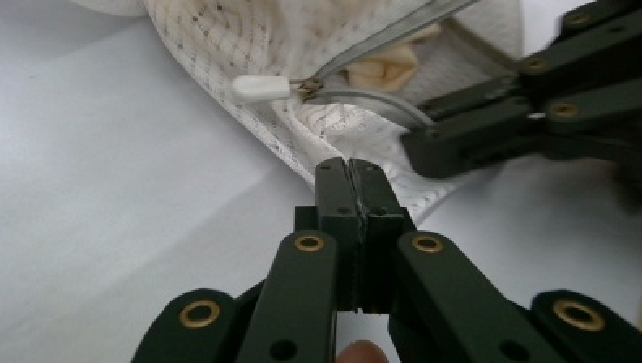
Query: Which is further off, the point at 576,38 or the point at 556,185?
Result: The point at 556,185.
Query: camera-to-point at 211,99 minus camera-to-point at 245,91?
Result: Roughly 3.0 centimetres.
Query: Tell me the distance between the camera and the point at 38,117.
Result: Roughly 11.5 centimetres.
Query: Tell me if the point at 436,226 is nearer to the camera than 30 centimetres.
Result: Yes.
